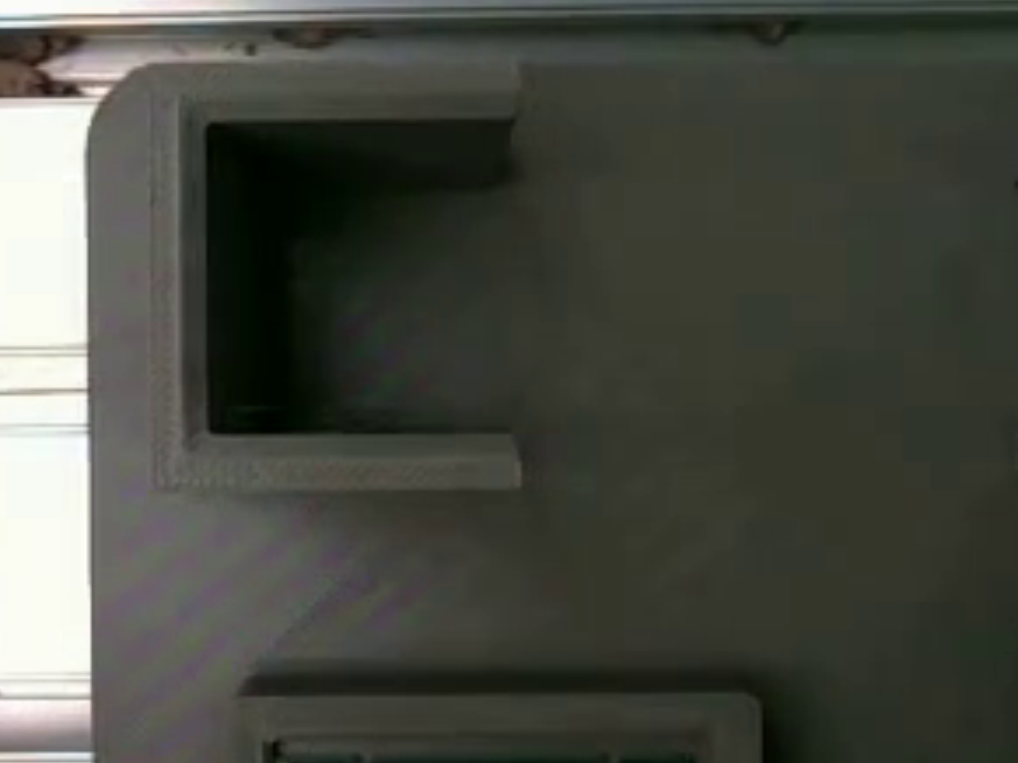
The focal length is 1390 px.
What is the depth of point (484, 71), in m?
0.12
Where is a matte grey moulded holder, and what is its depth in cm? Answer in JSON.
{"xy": [264, 162], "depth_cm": 14.4}
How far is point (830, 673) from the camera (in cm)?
15.9
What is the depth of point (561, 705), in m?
0.15
